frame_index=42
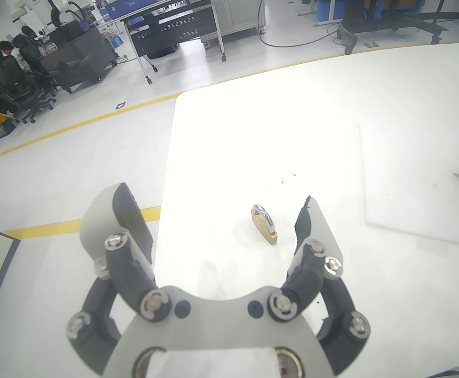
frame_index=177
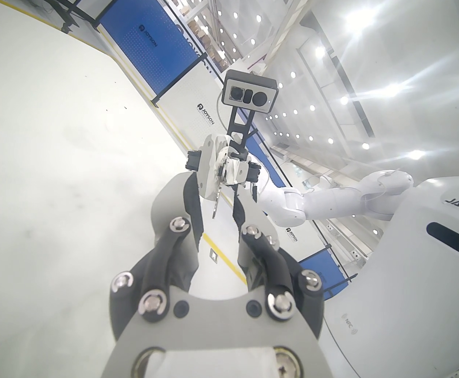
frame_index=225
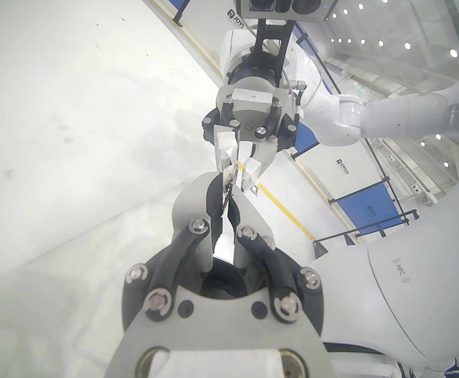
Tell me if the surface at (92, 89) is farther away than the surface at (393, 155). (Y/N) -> N
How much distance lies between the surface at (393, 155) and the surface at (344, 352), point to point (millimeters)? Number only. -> 5204
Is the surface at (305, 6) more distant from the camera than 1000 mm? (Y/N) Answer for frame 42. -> Y
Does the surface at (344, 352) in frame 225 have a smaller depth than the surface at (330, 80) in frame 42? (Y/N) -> Y
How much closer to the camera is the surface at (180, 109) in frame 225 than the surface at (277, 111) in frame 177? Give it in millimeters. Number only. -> 6304
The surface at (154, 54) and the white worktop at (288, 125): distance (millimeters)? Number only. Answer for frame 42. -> 3623
